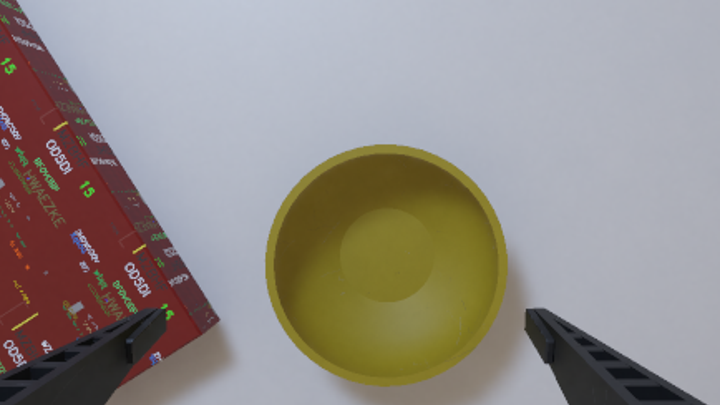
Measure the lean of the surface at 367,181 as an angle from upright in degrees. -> 53 deg
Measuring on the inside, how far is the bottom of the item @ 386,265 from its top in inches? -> 1.1 inches
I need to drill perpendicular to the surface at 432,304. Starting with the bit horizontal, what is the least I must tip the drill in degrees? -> 61 deg
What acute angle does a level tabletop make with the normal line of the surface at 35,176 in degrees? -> 90 deg
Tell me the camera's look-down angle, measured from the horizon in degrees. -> 85 deg
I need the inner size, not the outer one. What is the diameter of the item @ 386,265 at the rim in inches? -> 3.3 inches
